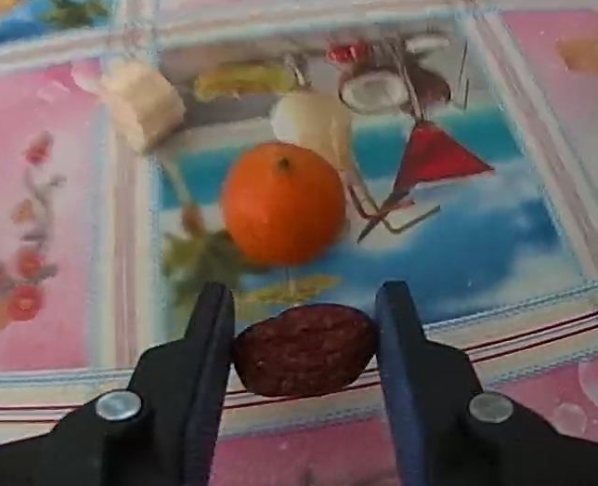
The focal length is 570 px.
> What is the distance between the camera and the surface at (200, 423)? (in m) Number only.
0.084
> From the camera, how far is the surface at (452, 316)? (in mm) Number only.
154
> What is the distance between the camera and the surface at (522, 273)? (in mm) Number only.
161
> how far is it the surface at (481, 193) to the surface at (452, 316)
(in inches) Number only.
1.7
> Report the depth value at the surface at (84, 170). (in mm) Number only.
180
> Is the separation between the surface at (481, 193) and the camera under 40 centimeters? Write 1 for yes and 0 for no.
1
